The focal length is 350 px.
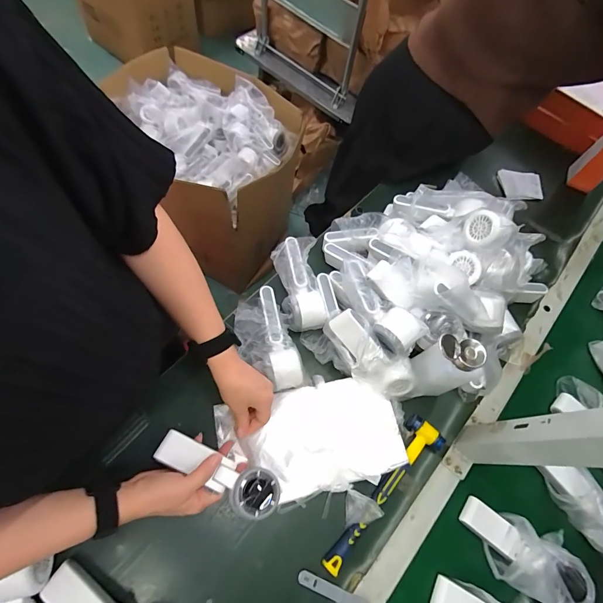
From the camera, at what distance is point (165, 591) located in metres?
0.458

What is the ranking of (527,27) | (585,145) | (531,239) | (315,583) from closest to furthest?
(315,583), (527,27), (531,239), (585,145)

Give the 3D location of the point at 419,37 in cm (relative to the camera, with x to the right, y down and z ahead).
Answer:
(21.8, -48.8, 64.4)

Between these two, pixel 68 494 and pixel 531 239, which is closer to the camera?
pixel 68 494

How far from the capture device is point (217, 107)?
108.0cm

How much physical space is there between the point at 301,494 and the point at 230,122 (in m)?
0.987

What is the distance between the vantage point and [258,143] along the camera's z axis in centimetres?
103.6

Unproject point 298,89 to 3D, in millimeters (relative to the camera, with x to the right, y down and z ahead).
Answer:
(-13, -1041, 1713)

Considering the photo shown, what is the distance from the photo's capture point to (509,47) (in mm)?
565

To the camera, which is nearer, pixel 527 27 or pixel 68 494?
pixel 68 494

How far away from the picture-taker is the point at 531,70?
58.6 cm

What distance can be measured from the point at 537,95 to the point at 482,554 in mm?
758

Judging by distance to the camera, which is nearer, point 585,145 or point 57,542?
point 57,542

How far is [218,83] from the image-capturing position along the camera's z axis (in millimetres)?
1142

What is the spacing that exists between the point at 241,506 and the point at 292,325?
0.871 feet

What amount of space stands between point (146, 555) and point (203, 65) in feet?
4.230

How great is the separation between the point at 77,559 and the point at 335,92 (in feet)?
6.013

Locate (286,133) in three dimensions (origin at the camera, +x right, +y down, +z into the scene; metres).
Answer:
(-0.046, -0.521, 1.083)

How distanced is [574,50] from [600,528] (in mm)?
729

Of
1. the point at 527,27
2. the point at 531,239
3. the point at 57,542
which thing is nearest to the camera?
the point at 57,542

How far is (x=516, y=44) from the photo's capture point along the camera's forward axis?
56.0cm

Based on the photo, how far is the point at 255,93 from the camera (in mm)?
1072

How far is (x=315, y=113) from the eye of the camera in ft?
5.631
